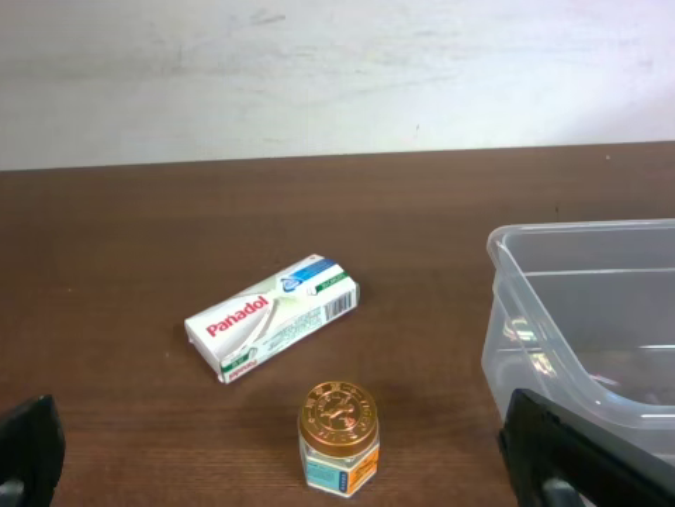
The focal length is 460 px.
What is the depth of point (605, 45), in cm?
53.8
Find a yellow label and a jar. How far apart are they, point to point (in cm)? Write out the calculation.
Yellow label: at (364, 469), depth ≈ 23.3 cm
Jar: at (339, 417), depth ≈ 22.4 cm
Offset in the image plane ≈ 3.3 cm
Depth offset = 23.3 - 22.4 = 0.9 cm
Straight-line distance = √(offset in the image plane² + depth offset²) = √(3.3² + 0.9²) = 3.4 cm
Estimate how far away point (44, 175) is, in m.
0.619
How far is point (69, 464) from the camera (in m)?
0.266
